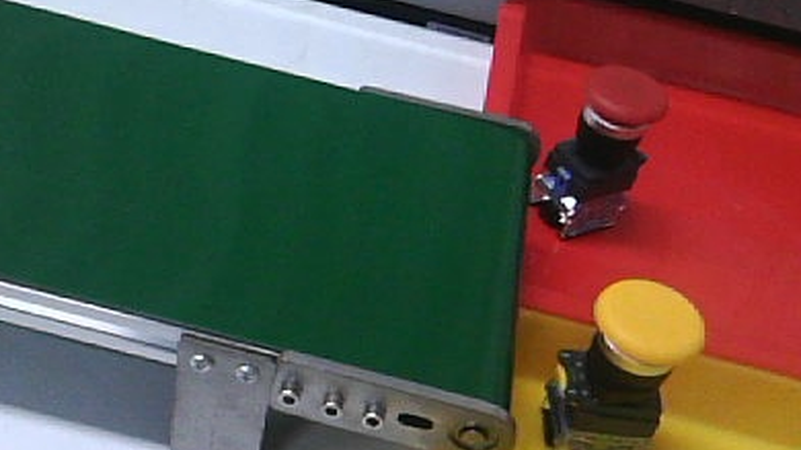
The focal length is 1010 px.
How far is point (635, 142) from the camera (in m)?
0.449
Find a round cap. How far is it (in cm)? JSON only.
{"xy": [650, 323], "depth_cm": 34.7}
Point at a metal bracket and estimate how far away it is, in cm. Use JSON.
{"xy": [224, 379], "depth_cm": 33.8}
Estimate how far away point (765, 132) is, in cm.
56.9
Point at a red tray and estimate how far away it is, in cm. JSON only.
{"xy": [799, 196], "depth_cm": 53.4}
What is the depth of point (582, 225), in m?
0.481
